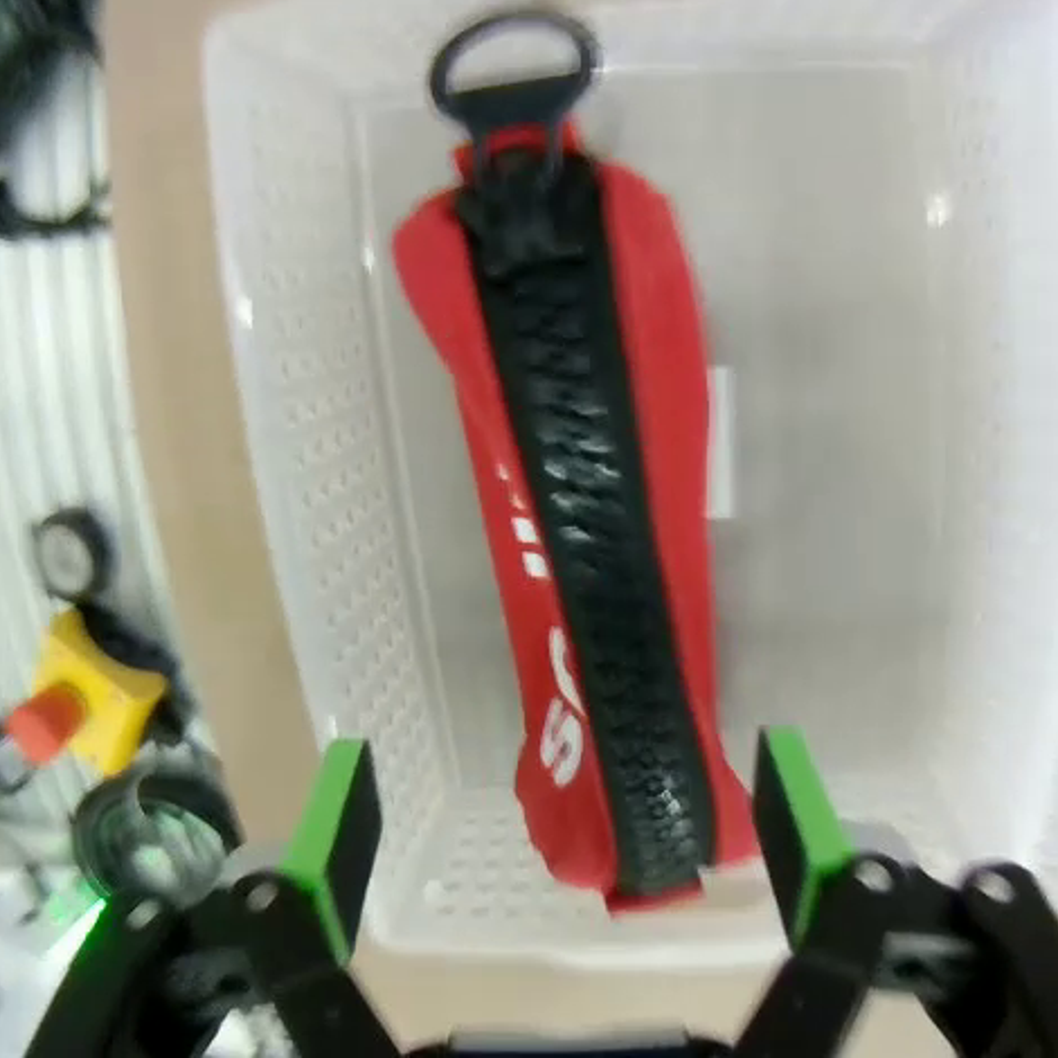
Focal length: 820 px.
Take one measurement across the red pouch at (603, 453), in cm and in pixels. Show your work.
Physical span ≈ 5.9 cm
Endpoints: (476, 483), (706, 430)
Apparent span = √((706 − 476)² + (483 − 430)²) = 236 px
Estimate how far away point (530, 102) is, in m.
0.170
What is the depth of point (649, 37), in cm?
20.9
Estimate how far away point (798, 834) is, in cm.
10.8
